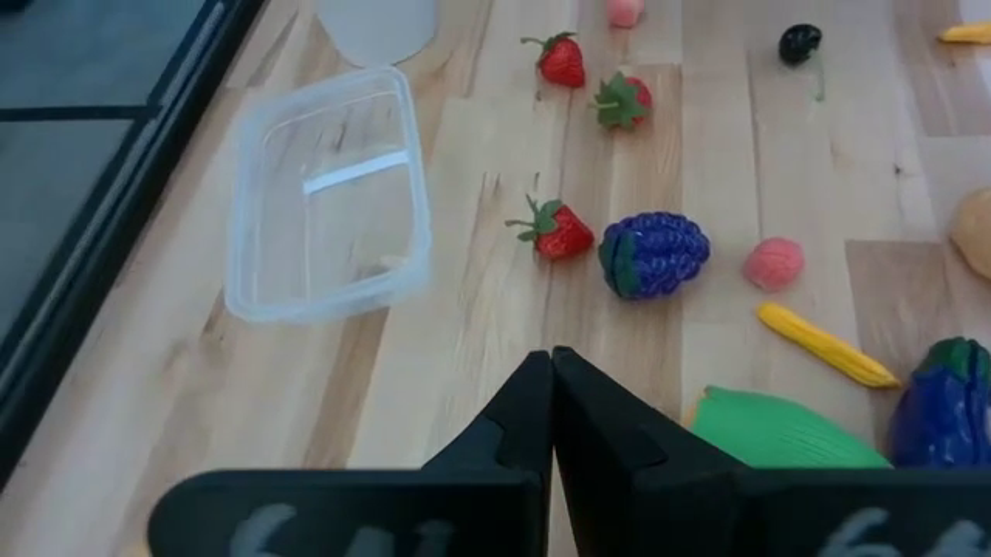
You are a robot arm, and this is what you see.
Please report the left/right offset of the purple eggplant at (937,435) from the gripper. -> right: 0.171 m
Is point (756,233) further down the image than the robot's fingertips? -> no
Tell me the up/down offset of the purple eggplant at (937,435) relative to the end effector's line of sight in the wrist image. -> down: 0.075 m
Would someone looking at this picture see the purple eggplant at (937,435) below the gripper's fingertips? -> yes
